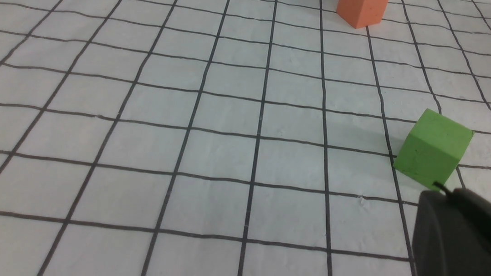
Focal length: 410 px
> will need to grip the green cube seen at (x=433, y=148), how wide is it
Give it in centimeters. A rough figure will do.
4
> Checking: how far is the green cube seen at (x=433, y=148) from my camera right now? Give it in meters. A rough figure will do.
0.26
